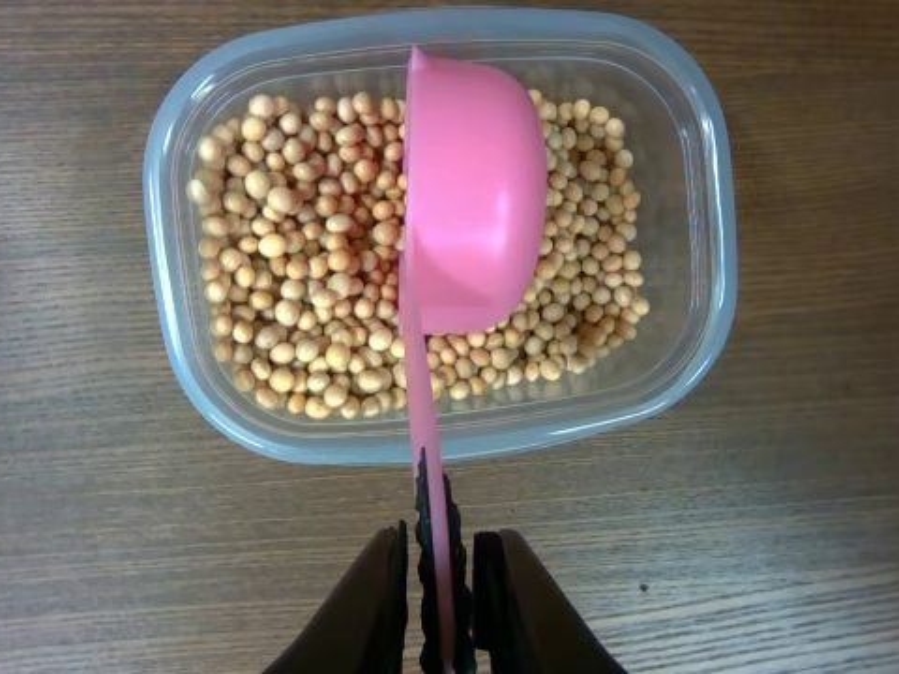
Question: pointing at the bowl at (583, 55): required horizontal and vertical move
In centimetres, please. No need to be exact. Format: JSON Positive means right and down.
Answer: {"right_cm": 4, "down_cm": -7}

